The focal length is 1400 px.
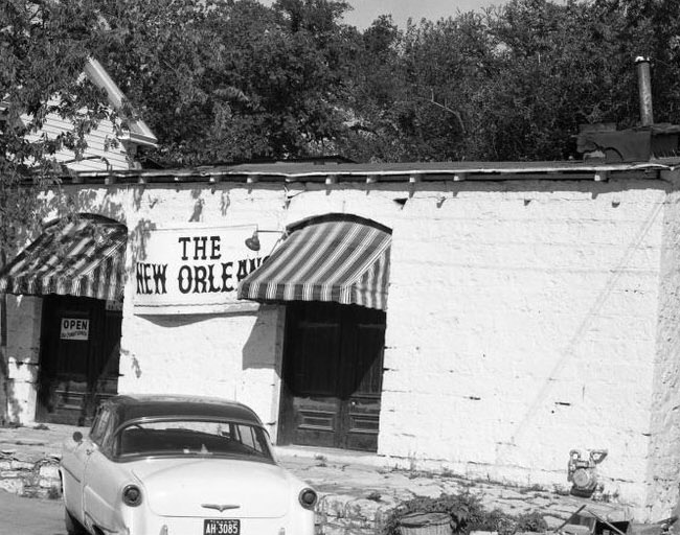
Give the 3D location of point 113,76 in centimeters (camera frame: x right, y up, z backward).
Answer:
(-474, 399, -2944)

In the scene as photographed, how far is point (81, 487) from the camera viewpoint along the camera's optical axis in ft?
45.6

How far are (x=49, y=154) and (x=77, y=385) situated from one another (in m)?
3.83

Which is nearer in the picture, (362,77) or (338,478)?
(338,478)

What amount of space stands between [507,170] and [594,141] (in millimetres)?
2522

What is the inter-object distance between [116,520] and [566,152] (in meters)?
31.1

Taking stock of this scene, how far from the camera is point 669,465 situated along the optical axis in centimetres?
1751

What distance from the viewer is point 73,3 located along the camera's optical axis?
2352cm

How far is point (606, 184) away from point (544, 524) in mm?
5218

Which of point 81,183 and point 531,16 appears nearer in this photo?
point 81,183

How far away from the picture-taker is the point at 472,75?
159 ft

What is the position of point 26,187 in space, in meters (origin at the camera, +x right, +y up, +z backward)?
(-5.04, 1.29, -22.49)

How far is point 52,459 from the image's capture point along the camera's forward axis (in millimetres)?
18410

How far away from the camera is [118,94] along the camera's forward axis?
2944 centimetres

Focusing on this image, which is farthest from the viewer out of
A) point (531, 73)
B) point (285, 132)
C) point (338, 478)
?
point (285, 132)

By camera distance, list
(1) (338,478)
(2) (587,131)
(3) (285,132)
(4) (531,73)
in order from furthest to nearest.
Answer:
(3) (285,132) > (4) (531,73) > (2) (587,131) > (1) (338,478)

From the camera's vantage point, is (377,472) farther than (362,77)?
No

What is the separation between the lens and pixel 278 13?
2041 inches

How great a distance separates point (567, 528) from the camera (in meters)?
13.5

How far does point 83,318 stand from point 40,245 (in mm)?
1414

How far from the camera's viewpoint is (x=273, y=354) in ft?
66.8

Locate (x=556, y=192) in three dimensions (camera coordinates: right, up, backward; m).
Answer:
(2.74, 0.94, -18.11)

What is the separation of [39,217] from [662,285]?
10473 millimetres
